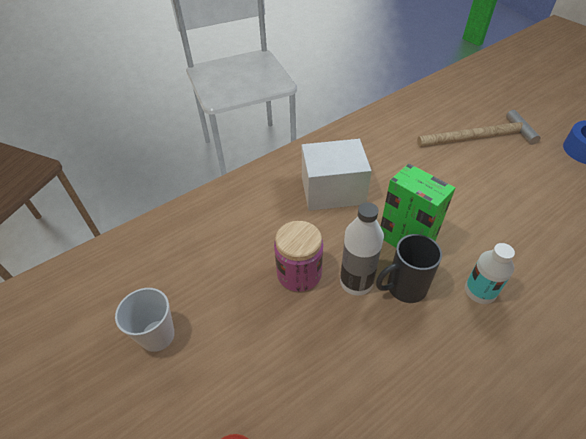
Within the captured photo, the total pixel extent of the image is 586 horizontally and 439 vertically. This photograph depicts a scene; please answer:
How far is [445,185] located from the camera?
70.3cm

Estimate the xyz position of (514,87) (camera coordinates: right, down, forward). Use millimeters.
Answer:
(626, -374, 1175)

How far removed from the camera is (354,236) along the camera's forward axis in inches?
25.41

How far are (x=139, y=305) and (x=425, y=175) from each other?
531 mm

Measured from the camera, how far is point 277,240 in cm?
69.7

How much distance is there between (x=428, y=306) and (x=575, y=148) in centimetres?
56.9

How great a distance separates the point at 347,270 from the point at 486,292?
0.779 ft

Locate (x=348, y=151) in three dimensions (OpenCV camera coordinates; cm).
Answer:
(11.4, -14.0, 85.9)

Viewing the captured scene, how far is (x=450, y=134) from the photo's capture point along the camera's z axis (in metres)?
1.004

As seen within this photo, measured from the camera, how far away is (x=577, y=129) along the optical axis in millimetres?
966

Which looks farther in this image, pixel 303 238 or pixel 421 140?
pixel 421 140

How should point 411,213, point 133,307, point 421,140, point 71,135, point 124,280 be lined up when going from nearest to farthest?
point 133,307, point 411,213, point 124,280, point 421,140, point 71,135

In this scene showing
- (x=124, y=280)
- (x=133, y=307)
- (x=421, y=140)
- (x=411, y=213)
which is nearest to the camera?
(x=133, y=307)

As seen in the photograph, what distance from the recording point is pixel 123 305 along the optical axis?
0.655m

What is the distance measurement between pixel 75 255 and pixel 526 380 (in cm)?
83.3

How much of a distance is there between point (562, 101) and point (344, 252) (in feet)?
2.835

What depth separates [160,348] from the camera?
26.95 inches

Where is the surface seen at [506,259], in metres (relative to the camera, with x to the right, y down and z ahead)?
(0.334, 0.062, 0.651)

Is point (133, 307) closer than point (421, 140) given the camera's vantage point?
Yes

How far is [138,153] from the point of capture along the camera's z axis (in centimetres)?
232.3

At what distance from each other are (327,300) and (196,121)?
2.011 metres

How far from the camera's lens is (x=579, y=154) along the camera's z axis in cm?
95.5
